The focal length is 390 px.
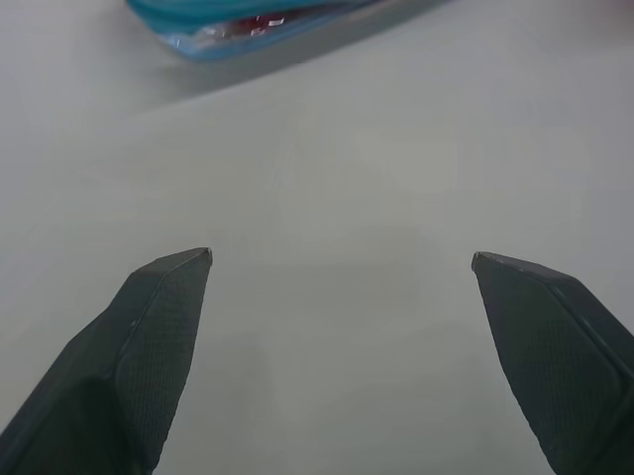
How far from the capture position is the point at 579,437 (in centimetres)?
6.2

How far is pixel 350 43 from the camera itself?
20.8cm

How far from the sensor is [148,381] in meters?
0.065

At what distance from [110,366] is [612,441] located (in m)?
0.074

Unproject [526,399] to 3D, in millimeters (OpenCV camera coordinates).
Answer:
(41, 32, 76)

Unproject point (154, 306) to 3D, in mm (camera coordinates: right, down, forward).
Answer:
(-28, 12, 67)

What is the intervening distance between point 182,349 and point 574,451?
0.073 m

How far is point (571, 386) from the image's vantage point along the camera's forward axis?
0.064 meters

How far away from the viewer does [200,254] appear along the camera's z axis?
96 mm

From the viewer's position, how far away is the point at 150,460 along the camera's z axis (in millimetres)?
66

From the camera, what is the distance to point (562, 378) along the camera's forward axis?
0.066 metres

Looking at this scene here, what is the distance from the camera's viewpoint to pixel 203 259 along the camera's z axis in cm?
9.7

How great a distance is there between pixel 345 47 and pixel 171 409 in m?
0.194

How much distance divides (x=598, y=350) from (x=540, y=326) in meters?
0.013

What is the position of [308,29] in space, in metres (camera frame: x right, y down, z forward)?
(-0.004, -0.106, 0.196)

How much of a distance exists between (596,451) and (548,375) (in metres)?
0.013

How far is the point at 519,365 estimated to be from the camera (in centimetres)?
7.8
